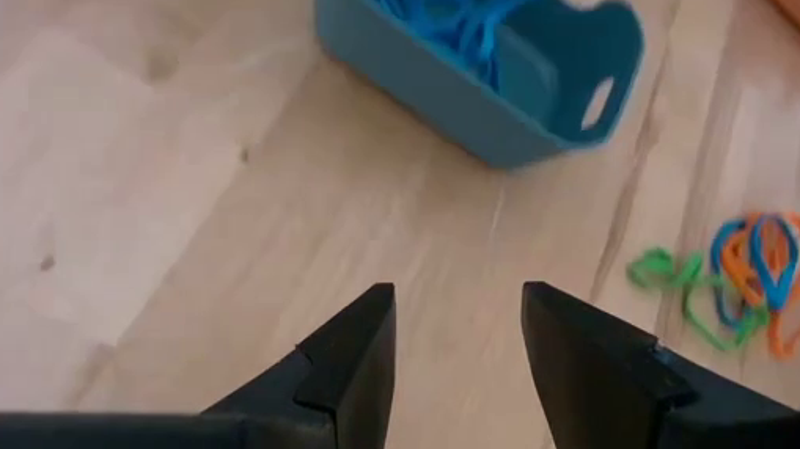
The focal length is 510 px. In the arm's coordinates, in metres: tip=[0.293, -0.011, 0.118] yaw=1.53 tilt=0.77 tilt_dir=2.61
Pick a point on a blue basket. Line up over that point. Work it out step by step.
Blue basket: pixel (568, 47)
Going straight down, the gripper lands at: (314, 349)
Error right in the image ~ 0.125 m
Error up in the image ~ 0.166 m
Image right, in the arm's axes = (cos(yaw), sin(yaw)) = (cos(1.53), sin(1.53)) = (0.041, 0.999)
Image up, in the arm's axes = (-sin(yaw), cos(yaw)) = (-0.999, 0.041)
Move = error right * image right + error up * image up = 0.125 * (0.041, 0.999) + 0.166 * (-0.999, 0.041) = (-0.161, 0.132) m
New position = tip + move = (0.293, -0.011) + (-0.161, 0.132) = (0.132, 0.121) m
Distance to move = sqrt((-0.161)**2 + 0.132**2) = 0.208 m
Lined up before the move (within 0.02 m)? 0.208 >= 0.02, so no
